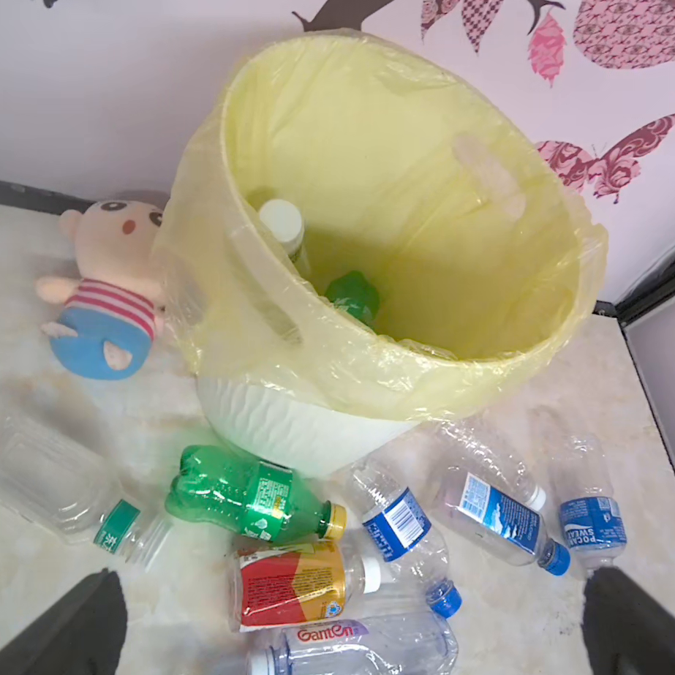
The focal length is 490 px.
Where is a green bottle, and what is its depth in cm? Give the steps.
Pixel: (232, 490)
Endpoints: (176, 476), (346, 520)
Size in pixels = sqrt((346 - 176)^2 + (520 - 476)^2) = 176 px
Physical size: about 15.7 cm
Distance = focal length * physical size / size in pixels = 490 * 15.7 / 176 = 43.7 cm
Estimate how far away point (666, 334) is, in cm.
81.4
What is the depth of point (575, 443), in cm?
66.5
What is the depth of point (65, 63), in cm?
45.7
